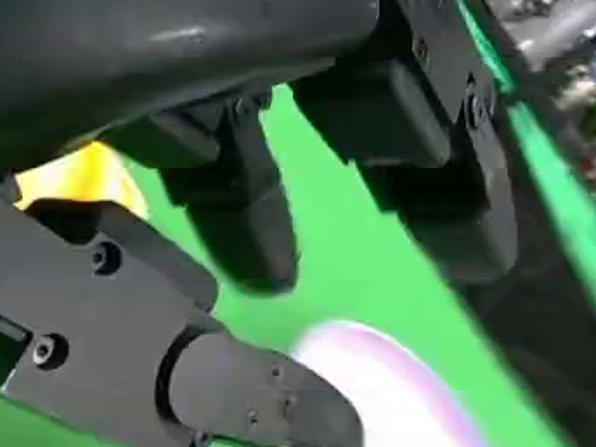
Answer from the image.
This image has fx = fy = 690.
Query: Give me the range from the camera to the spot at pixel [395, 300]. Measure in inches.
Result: It's about 18.1in away.
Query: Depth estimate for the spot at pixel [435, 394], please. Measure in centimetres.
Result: I'd say 38.5cm.
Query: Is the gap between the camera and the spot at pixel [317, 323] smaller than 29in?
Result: Yes.
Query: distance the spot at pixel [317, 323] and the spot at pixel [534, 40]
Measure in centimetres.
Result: My estimate is 132.4cm.
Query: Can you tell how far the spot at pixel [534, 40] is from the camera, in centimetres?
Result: I'd say 148.5cm.
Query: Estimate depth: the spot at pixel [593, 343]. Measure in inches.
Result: It's 37.1in away.
